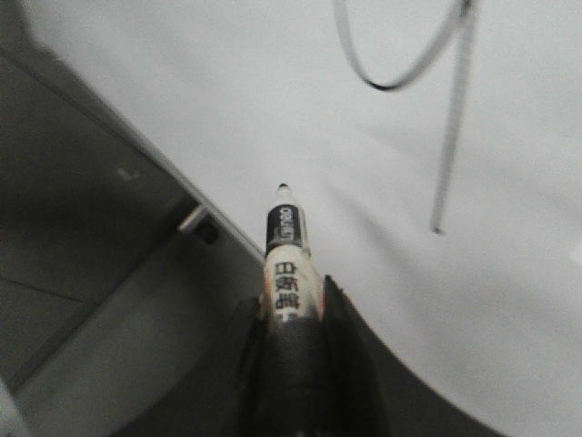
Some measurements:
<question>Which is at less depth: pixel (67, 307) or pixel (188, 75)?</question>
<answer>pixel (188, 75)</answer>
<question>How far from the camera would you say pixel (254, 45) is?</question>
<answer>roughly 29.2 cm</answer>
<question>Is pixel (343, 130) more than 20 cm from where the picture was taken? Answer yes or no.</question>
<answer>yes</answer>
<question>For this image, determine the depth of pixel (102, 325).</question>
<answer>roughly 131.5 cm</answer>
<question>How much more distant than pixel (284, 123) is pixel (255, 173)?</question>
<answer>roughly 6.3 cm</answer>
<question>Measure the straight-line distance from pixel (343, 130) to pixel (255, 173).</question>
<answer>roughly 12.3 cm</answer>
